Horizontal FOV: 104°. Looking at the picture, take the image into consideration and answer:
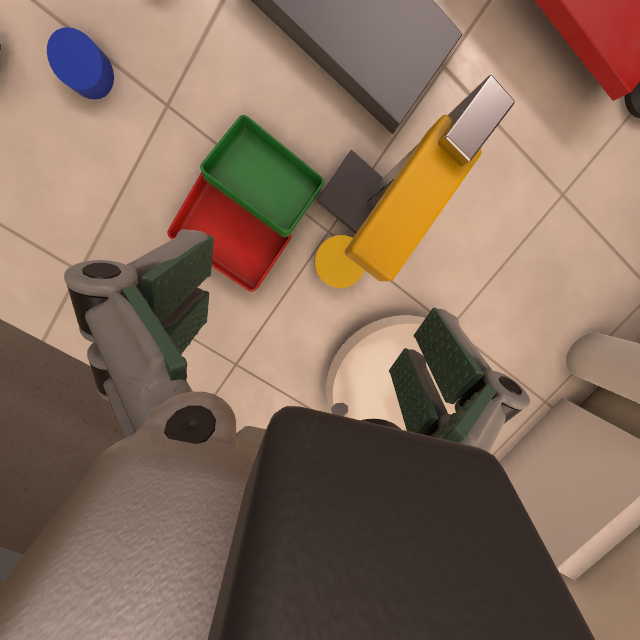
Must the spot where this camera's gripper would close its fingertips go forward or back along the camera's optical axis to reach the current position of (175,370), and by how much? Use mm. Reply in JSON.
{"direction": "back", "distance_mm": 80}

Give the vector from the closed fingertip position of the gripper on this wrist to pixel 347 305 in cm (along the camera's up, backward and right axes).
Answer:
(2.4, -33.1, 5.4)

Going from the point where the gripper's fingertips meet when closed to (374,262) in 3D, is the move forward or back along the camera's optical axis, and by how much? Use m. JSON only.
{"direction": "forward", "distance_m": 0.064}

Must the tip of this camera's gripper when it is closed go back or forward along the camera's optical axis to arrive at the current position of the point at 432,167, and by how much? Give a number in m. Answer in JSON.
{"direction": "forward", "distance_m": 0.061}

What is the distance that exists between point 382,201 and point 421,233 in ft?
0.13

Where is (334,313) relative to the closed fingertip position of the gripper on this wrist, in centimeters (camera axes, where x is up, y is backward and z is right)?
(0.9, -33.3, 2.9)

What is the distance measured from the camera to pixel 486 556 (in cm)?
2.3

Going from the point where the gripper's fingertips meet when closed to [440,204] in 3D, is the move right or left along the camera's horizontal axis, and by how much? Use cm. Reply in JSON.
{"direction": "right", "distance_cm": 9.9}

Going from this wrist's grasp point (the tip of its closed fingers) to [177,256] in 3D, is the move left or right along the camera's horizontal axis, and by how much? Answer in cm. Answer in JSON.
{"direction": "left", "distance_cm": 4.9}

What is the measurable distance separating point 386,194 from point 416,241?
0.04 metres

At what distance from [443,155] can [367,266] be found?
4.07 inches

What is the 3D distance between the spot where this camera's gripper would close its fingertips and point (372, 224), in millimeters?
103

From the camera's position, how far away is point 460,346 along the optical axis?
0.11 m

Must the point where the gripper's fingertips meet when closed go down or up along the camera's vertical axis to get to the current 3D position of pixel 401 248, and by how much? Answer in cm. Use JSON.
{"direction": "up", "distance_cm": 5.5}

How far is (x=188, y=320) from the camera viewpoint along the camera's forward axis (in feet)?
0.37

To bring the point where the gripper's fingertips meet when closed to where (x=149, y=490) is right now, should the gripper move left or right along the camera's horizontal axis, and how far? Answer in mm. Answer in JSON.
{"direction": "left", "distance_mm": 22}

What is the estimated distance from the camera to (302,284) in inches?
17.76

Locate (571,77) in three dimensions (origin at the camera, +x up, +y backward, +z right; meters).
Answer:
(0.390, -0.402, 0.404)

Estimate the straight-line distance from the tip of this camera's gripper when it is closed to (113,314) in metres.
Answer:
0.09

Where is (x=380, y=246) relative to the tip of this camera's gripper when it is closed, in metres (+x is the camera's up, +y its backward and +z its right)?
(0.055, -0.063, 0.050)
